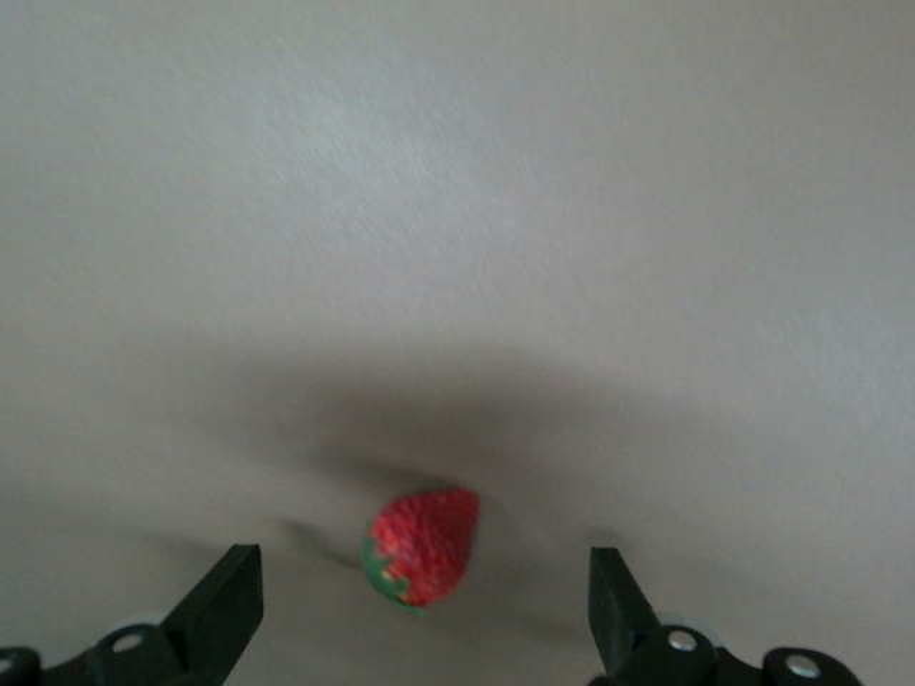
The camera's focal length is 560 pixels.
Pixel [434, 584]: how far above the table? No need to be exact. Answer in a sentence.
Relative to the table, the height of pixel [434, 584] is 21 mm.
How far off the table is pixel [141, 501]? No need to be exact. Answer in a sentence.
Relative to the table, the height of pixel [141, 501] is 0 mm.
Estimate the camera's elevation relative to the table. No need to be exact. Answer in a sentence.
The lens's height over the table is 170 mm.
